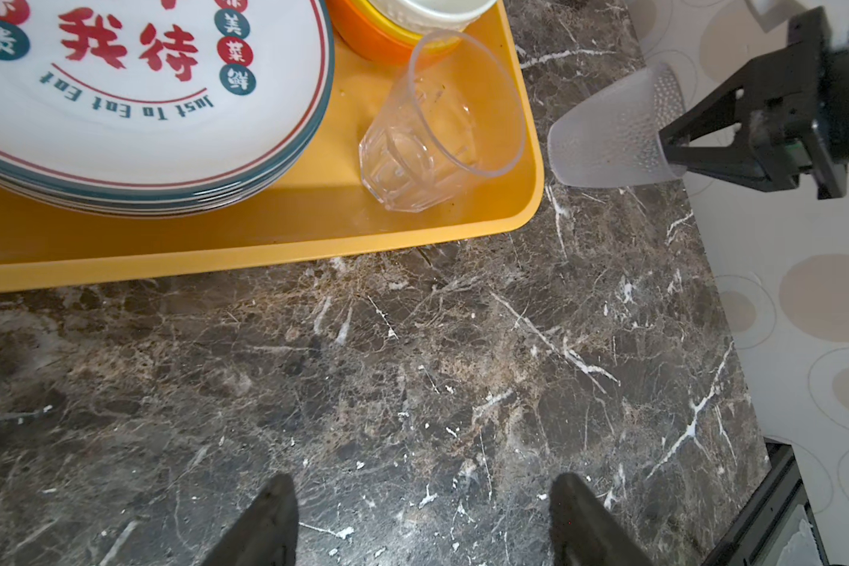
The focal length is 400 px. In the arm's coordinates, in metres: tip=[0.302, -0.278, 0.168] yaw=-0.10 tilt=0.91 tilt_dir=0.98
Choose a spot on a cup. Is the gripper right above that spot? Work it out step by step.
Cup: pixel (430, 158)
Spot straight below the gripper: (269, 448)
Offset right in the picture ≈ 0.050 m
Offset up in the picture ≈ 0.140 m
Picture right, in the arm's axes = (cos(yaw), sin(yaw)) = (cos(-0.10), sin(-0.10)) = (0.995, -0.100)
Picture up, in the arm's axes = (-sin(yaw), cos(yaw)) = (0.100, 0.995)
Move = offset right · picture right + offset up · picture up = 0.050 · (0.995, -0.100) + 0.140 · (0.100, 0.995) = (0.064, 0.134) m
Goal = tip + move = (0.302, -0.278) + (0.064, 0.134) = (0.366, -0.144) m
Distance to move = √(0.064² + 0.134²) = 0.148 m
Lined up (within 0.02 m)? 0.148 ≥ 0.02, so no
